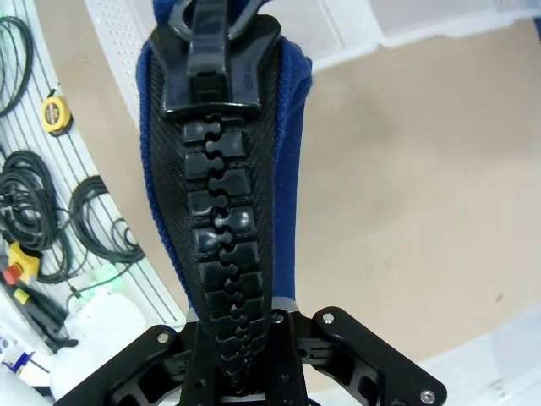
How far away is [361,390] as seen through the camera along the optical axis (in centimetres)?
8.4

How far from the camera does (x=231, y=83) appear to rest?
0.061 metres

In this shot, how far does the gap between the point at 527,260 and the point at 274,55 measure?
0.405 m

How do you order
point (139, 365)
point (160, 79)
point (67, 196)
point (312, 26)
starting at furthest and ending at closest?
point (67, 196) → point (312, 26) → point (139, 365) → point (160, 79)

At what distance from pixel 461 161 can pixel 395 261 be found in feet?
0.463

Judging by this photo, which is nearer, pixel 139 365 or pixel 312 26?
pixel 139 365

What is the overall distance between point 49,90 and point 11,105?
138mm

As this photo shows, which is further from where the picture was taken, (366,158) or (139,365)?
(366,158)

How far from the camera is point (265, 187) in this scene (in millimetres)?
70

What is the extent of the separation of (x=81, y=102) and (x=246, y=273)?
1.273ft

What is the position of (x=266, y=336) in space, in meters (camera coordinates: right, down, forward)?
(0.000, 0.035, 0.081)

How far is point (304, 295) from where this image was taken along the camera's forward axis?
1.301 feet

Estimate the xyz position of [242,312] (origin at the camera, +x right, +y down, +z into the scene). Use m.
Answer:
(-0.006, 0.026, 0.076)

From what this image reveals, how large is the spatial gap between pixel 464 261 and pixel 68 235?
66.2cm

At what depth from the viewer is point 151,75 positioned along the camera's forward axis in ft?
0.212

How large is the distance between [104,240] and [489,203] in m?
0.606

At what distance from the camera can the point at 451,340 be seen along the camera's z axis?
349mm

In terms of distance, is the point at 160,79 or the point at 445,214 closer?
the point at 160,79

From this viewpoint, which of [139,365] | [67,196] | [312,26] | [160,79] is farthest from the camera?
[67,196]

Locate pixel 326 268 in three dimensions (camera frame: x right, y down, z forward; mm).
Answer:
(76, 70, 373)

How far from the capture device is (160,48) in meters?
0.062

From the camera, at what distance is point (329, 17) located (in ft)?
0.908

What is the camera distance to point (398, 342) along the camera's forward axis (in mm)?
377
